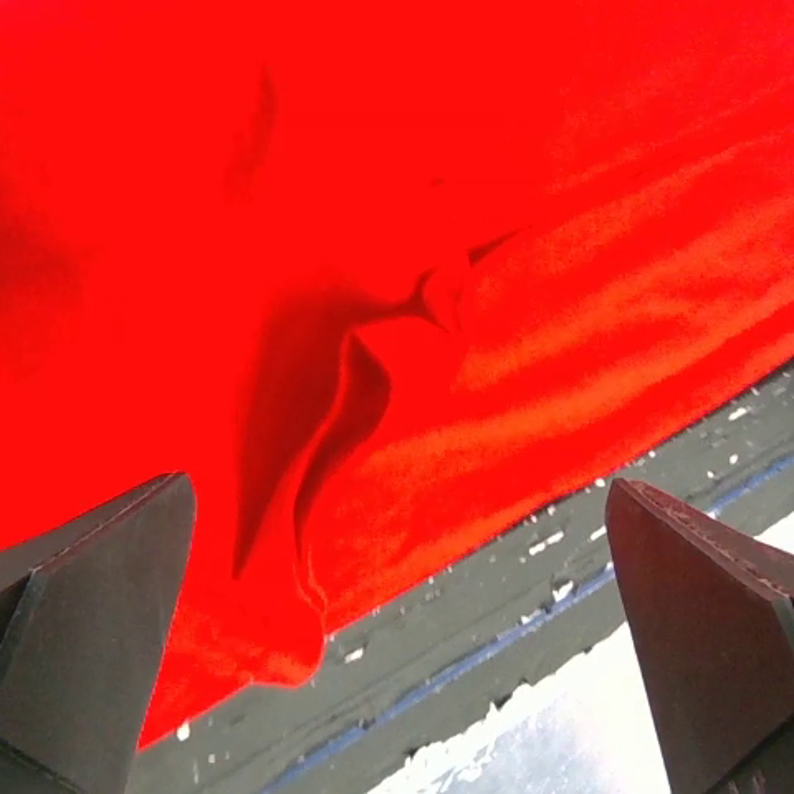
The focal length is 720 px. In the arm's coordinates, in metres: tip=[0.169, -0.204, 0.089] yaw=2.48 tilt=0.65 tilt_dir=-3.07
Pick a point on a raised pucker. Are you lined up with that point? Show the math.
Raised pucker: pixel (371, 354)
Going straight down, the gripper lands at: (269, 361)
Offset right in the image ≈ 0.031 m
Offset up in the image ≈ -0.002 m
Image right, in the arm's axes = (cos(yaw), sin(yaw)) = (cos(2.48), sin(2.48)) = (-0.789, 0.614)
Image up, in the arm's axes = (-sin(yaw), cos(yaw)) = (-0.614, -0.789)
Move = offset right × image right + offset up × image up = 0.031 × (-0.789, 0.614) + (-0.002) × (-0.614, -0.789) = (-0.023, 0.021) m
Goal = tip + move = (0.169, -0.204) + (-0.023, 0.021) = (0.146, -0.183) m
Length of the move = √((-0.023)² + 0.021²) = 0.031 m
Lined up (within 0.02 m)? 0.031 ≥ 0.02, so no
